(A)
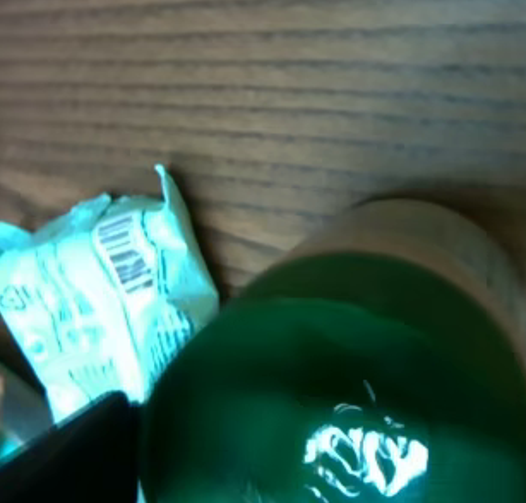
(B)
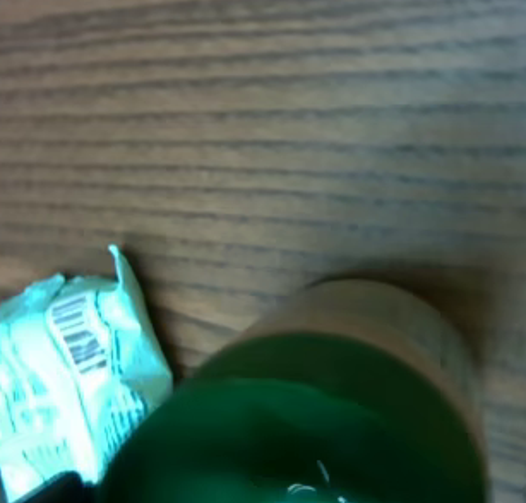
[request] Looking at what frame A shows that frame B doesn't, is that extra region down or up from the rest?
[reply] down
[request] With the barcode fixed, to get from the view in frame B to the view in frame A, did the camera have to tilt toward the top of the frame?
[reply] no
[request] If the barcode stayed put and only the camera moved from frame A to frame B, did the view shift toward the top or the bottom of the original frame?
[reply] the top
